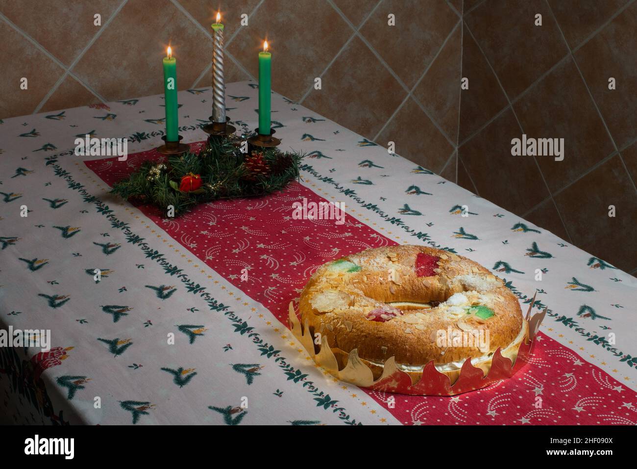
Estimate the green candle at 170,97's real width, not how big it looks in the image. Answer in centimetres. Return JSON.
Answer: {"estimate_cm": 2.2}
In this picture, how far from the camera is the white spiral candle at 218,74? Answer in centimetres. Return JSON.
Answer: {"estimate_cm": 195.7}
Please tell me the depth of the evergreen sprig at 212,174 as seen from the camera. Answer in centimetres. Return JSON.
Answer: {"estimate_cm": 200.4}
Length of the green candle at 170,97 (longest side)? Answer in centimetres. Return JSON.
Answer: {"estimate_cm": 15.9}
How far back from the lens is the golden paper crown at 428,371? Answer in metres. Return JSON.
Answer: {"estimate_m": 1.509}
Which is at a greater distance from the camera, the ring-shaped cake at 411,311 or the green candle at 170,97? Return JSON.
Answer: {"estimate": "green candle"}
